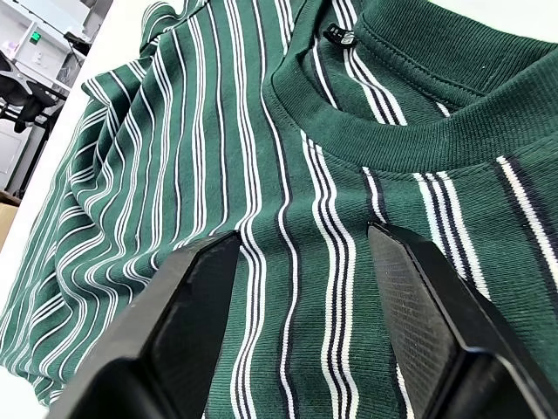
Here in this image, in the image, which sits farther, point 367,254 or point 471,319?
point 367,254

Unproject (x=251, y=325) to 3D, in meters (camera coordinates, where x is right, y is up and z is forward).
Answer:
(-0.017, -0.048, 0.125)

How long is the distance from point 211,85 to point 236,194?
102 mm

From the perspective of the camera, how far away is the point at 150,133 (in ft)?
0.815

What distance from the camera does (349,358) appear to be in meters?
0.099

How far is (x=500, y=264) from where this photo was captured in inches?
3.20

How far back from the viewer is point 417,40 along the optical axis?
109mm

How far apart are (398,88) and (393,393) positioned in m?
0.120

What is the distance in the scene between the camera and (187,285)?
0.063 m

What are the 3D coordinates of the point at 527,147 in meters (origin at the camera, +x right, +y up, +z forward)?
(0.076, 0.024, 0.083)

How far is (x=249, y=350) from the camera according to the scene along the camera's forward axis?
12.1cm

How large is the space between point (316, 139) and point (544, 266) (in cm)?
9.9

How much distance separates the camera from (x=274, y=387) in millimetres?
112

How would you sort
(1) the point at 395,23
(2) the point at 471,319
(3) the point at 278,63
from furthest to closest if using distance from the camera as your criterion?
(3) the point at 278,63 → (1) the point at 395,23 → (2) the point at 471,319

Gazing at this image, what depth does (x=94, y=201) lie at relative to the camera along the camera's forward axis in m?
0.262

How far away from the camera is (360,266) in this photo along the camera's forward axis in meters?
0.105

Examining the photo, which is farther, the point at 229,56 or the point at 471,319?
the point at 229,56

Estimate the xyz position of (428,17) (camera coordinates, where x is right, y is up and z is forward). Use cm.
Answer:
(5.6, 8.3, 10.5)

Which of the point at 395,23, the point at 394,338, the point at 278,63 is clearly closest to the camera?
the point at 394,338

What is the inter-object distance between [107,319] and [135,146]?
160 millimetres

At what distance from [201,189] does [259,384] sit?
0.406 feet

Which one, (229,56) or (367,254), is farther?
(229,56)

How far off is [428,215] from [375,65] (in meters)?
0.077
